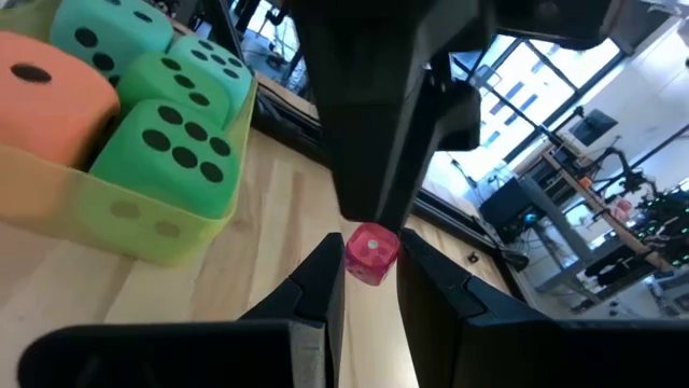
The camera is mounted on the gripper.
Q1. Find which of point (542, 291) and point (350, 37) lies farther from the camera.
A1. point (542, 291)

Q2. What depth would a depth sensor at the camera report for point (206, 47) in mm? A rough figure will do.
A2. about 361 millimeters

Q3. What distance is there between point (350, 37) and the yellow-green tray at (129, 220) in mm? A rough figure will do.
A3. about 188 millimeters

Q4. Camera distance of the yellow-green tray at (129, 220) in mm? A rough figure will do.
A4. about 217 millimeters

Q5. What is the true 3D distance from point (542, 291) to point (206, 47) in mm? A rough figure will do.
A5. about 3467 millimeters

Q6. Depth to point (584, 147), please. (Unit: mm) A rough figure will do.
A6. about 3675 millimeters

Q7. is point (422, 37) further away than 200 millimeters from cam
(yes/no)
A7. no

